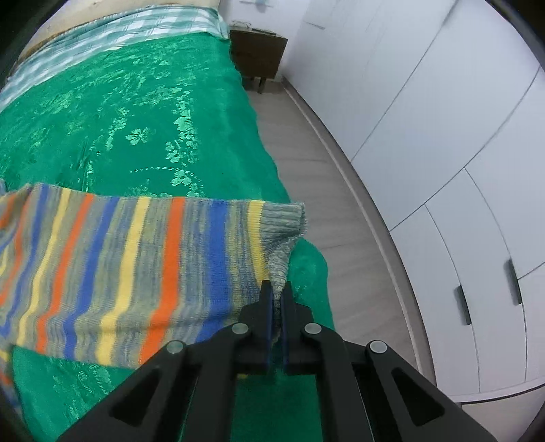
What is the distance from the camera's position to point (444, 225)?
1.728ft

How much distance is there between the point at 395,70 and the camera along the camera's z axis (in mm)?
544

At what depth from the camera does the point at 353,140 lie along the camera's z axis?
89.1 centimetres

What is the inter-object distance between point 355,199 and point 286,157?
1.207 feet

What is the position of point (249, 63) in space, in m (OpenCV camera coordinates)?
(-0.167, -1.076, 1.018)

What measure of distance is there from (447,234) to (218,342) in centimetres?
74.4

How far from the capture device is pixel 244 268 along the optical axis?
4.38 inches

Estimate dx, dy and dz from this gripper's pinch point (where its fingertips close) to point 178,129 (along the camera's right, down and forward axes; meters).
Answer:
(-0.090, -0.131, 0.032)

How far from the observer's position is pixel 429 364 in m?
0.565

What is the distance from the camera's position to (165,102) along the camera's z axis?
0.178m

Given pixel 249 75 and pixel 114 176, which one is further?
pixel 249 75

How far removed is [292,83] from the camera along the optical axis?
1.250m

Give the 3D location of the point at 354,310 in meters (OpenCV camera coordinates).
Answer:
(0.273, 0.275, 0.644)

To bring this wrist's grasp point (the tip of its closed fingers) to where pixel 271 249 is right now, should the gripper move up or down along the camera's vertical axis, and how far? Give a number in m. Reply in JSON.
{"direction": "up", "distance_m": 0.026}

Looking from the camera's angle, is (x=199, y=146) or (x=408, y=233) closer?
(x=199, y=146)

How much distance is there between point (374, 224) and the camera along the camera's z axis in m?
0.834

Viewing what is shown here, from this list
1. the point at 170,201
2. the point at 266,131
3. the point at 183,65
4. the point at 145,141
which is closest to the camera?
the point at 170,201

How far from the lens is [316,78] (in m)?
1.022

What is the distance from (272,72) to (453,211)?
134.0 centimetres

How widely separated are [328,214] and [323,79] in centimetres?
84.7

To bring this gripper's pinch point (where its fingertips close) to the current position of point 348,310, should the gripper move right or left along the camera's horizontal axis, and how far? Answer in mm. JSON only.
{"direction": "right", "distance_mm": 246}

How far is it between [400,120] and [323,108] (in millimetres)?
544

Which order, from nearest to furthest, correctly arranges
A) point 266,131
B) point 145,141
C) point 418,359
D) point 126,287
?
point 126,287
point 145,141
point 418,359
point 266,131

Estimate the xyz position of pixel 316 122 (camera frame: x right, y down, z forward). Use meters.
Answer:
(0.246, -0.649, 1.115)

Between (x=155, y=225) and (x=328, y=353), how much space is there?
4.40 inches

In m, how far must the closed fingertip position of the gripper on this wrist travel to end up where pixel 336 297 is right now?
0.591
